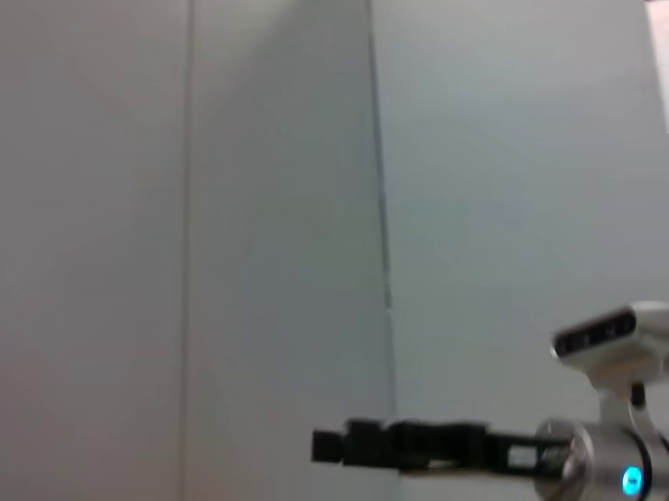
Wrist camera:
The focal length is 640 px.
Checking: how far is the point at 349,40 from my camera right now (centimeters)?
99.6 cm
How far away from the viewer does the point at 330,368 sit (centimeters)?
81.8 cm
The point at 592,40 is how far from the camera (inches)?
34.5 in
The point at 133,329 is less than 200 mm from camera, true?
no
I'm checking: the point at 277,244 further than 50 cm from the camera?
yes
